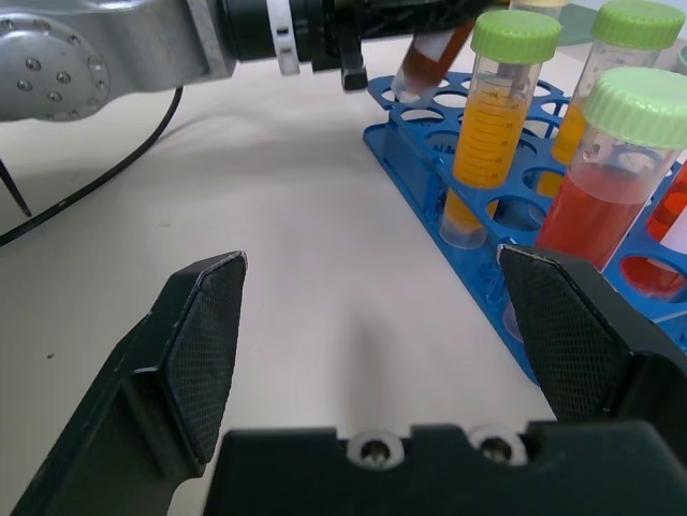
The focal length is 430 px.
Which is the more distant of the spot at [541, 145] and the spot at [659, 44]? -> spot at [541, 145]
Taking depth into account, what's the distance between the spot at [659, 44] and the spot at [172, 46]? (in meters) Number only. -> 0.223
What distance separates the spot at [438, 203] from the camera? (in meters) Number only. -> 0.253
